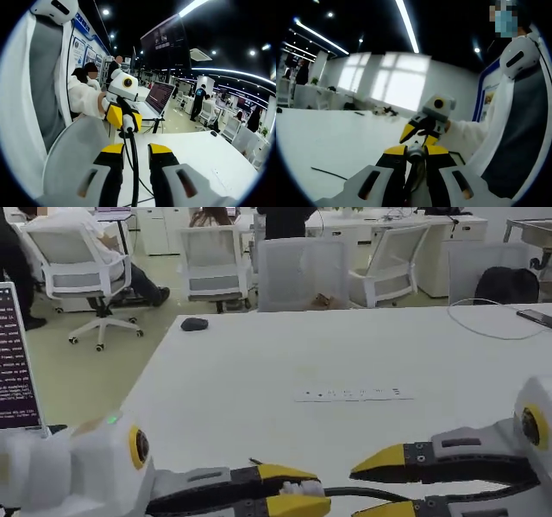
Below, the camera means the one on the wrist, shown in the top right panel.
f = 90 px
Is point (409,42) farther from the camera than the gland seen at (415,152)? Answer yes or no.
yes
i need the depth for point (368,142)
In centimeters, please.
Estimated at 58.7 centimeters.
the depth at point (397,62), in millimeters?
Somewhere near 2708 millimeters.
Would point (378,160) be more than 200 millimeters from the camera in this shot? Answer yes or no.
yes
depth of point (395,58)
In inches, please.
Somewhere near 107.6 inches.
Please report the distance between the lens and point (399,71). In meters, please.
2.671 meters, roughly.
